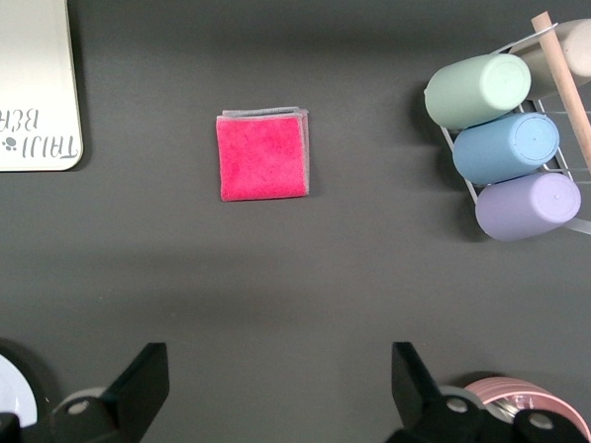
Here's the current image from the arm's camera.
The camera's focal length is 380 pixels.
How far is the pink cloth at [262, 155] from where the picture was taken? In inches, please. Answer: 20.3
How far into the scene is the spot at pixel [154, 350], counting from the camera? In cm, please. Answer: 14.3
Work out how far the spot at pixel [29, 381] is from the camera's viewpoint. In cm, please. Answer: 60.6
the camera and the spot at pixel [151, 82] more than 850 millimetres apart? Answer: No
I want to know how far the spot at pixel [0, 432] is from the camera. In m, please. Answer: 0.095
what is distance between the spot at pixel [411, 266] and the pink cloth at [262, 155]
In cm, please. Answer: 26.5
